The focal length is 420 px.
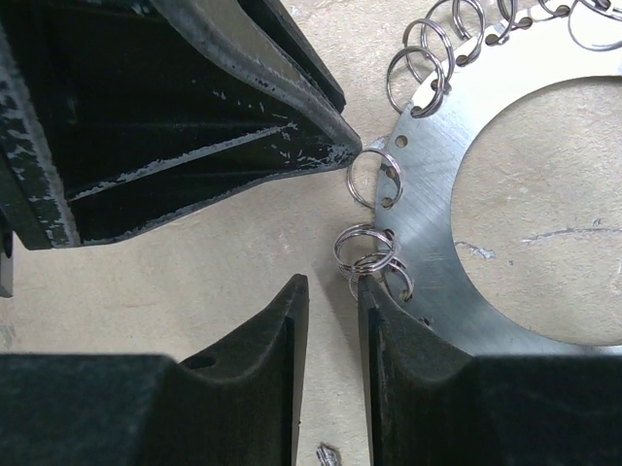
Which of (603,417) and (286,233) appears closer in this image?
(603,417)

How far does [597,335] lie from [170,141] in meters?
0.139

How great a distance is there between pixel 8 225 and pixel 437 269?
122 mm

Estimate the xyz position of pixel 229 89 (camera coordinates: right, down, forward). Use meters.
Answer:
(-0.016, -0.028, 0.085)

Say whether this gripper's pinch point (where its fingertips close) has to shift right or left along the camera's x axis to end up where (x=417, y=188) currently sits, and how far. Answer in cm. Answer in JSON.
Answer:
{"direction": "right", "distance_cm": 3.1}

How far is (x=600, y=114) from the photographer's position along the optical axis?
13.1 centimetres

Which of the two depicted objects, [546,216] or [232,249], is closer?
[546,216]

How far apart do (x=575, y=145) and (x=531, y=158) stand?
0.047ft

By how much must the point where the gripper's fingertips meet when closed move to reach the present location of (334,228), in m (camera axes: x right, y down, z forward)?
(0.001, -0.019, 0.013)

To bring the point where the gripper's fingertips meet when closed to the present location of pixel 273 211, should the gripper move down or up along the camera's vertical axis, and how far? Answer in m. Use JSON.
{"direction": "up", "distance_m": 0.026}

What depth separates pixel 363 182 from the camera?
0.159 metres

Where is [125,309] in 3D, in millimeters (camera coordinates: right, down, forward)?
(-85, 35, 199)

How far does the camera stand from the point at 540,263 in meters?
0.137

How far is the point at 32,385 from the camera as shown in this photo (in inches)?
1.33

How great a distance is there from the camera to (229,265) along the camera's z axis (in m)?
0.179

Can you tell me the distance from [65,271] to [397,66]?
181 mm

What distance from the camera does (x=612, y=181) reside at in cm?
12.9

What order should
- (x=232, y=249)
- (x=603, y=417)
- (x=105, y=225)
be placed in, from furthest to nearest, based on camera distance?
1. (x=232, y=249)
2. (x=105, y=225)
3. (x=603, y=417)

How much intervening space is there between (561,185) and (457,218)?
0.035m

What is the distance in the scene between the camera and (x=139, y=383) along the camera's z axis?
1.32 inches

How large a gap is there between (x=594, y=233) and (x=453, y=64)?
2.94 inches

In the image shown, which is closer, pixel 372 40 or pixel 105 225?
pixel 105 225

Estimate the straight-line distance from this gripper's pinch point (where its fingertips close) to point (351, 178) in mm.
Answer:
41

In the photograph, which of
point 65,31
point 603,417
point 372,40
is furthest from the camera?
point 372,40

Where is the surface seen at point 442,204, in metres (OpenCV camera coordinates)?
(0.047, -0.010, 0.148)

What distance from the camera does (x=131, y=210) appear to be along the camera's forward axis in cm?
10.2

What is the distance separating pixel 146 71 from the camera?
76 mm
